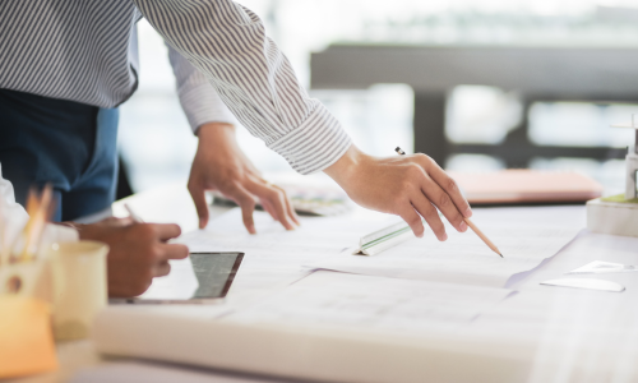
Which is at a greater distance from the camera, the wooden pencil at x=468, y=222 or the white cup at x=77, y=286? The wooden pencil
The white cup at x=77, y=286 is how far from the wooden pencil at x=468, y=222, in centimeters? Approx. 52cm
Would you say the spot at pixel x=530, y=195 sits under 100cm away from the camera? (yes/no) No
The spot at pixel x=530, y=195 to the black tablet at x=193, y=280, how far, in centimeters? Approx. 74cm
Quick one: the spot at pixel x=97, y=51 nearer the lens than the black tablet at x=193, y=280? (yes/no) No
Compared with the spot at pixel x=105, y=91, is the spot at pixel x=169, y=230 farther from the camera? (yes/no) No
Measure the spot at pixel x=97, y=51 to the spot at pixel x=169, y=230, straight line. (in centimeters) Approx. 50cm
